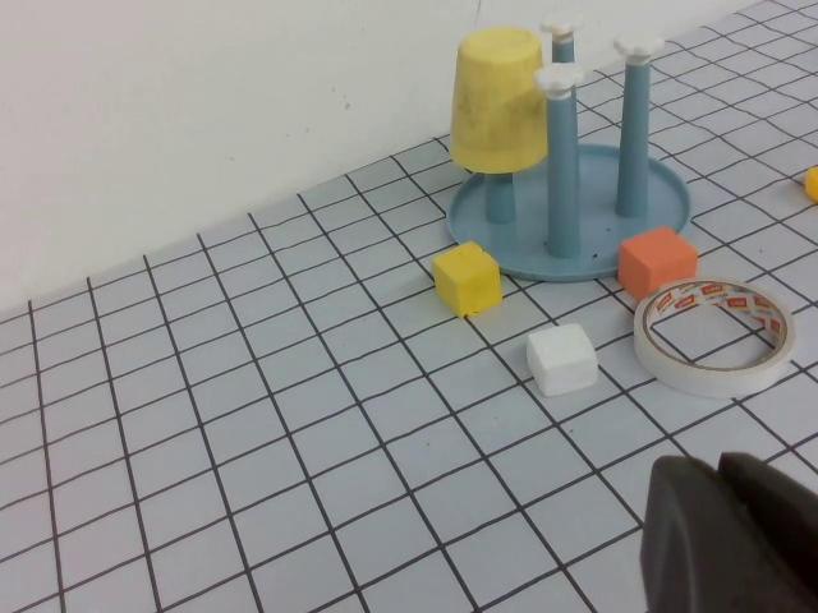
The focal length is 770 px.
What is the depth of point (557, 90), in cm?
49.4
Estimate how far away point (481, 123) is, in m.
0.546
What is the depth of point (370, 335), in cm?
54.9
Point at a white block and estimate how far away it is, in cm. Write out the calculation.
Location: (560, 354)
Edge pixels: (552, 326), (571, 392)
Apparent size = √((571 − 552)² + (392 − 326)²) = 69 px
Actual size ≈ 4.1 cm
Depth = focal length × actual size ÷ apparent size = 770 × 4.1 ÷ 69 = 45.8 cm
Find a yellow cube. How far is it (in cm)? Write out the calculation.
Location: (467, 273)
Edge pixels: (454, 248), (481, 310)
Apparent size = √((481 − 454)² + (310 − 248)²) = 68 px
Actual size ≈ 4.8 cm
Depth = focal length × actual size ÷ apparent size = 770 × 4.8 ÷ 68 = 54.4 cm
